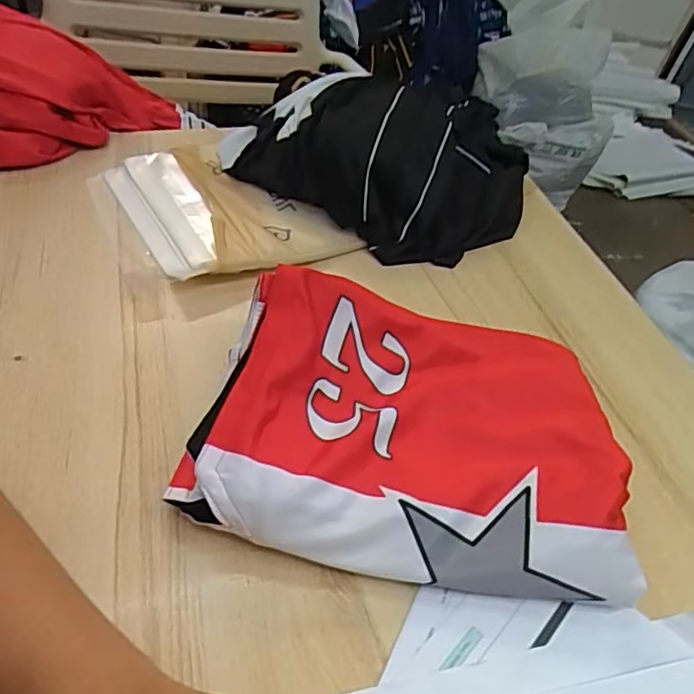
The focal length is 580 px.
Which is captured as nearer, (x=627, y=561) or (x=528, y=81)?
(x=627, y=561)

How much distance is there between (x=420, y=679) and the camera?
30.7cm

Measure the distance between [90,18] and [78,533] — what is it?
2.974 ft

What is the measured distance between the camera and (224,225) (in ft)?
1.748

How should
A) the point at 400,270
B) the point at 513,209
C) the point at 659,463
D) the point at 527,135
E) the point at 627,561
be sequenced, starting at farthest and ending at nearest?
the point at 527,135
the point at 513,209
the point at 400,270
the point at 659,463
the point at 627,561

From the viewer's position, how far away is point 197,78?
1.017 meters

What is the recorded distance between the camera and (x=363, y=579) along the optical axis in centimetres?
34.4

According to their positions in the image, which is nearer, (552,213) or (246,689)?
(246,689)

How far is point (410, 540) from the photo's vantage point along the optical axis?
333 mm

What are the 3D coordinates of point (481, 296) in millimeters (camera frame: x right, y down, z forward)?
(128, -48, 549)

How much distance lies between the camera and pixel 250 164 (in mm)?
612

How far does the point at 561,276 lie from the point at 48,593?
1.592ft

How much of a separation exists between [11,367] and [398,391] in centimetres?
28.6

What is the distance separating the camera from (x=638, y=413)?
0.454m

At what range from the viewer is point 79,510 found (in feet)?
1.167

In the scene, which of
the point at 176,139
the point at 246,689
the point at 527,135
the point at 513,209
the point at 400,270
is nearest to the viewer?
the point at 246,689

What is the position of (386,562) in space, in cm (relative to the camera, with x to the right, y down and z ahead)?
(2.3, 12.4, 33.1)

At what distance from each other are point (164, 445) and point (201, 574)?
0.093 metres

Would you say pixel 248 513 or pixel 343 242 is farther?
pixel 343 242

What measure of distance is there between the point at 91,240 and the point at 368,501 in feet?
1.206

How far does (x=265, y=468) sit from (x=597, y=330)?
34.0 centimetres

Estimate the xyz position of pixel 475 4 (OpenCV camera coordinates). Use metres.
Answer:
(0.415, -1.103, 1.859)

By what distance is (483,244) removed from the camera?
58.4 centimetres
